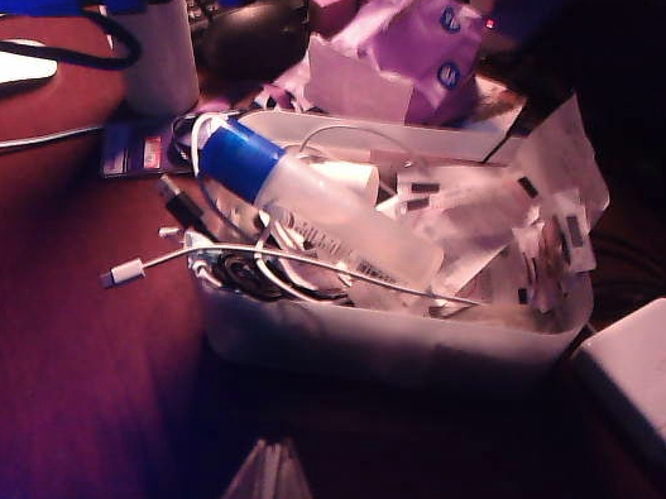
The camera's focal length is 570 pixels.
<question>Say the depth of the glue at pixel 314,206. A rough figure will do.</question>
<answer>Somewhere near 13 inches.</answer>
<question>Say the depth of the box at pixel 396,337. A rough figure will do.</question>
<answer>Somewhere near 12 inches.</answer>
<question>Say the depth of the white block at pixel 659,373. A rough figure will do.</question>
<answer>Somewhere near 14 inches.</answer>
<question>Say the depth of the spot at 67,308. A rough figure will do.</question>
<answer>Somewhere near 15 inches.</answer>
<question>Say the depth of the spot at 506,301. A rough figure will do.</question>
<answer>Somewhere near 13 inches.</answer>
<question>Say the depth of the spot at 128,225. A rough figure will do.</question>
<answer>Somewhere near 17 inches.</answer>
